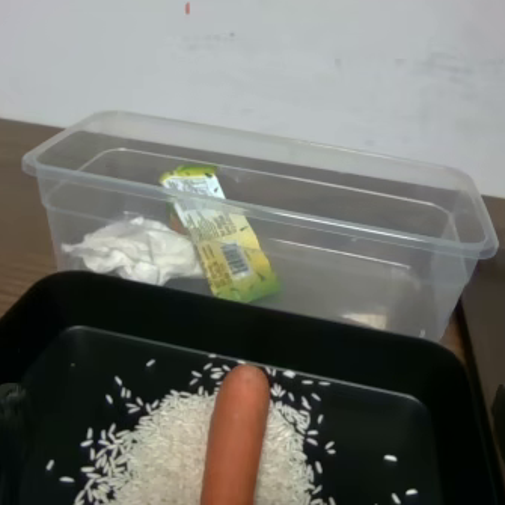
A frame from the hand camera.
TCP to the stick along tool axis (millimetres) = 102
tool-frame up/down offset to the rice (millimetres; positive means up) = -146
left or right from the fingertips to the rice = left
forward reach from fingertips to the rice (millimetres) = 116
sideways move to the stick (millimetres; use signs: + is right) = -13
